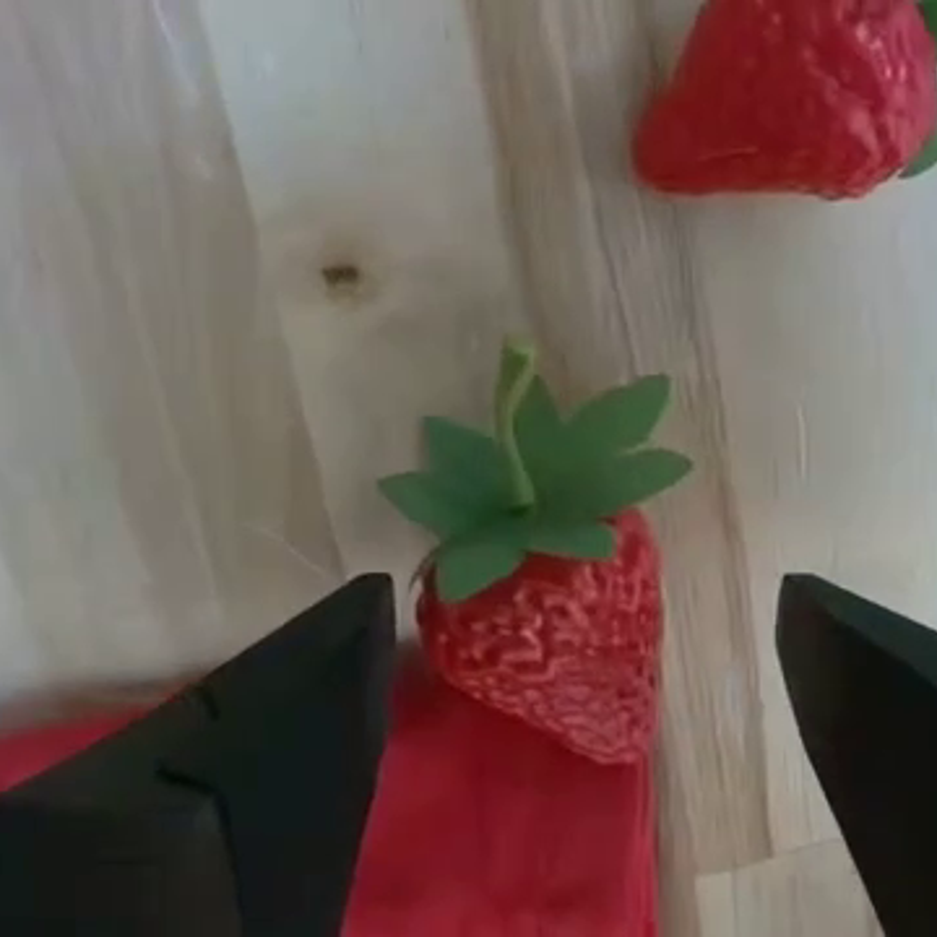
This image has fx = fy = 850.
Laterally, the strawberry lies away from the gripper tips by 0.8 cm to the left.
